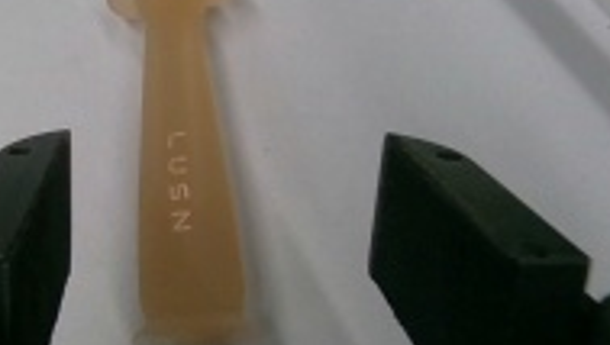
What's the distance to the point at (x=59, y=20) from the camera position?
0.149 m.
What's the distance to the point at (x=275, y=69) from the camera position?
0.149 m.
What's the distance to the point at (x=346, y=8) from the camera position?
0.156 m.
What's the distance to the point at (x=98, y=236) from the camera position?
0.131 m.
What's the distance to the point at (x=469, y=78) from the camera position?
0.151 m.
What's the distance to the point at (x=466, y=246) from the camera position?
0.081 m.
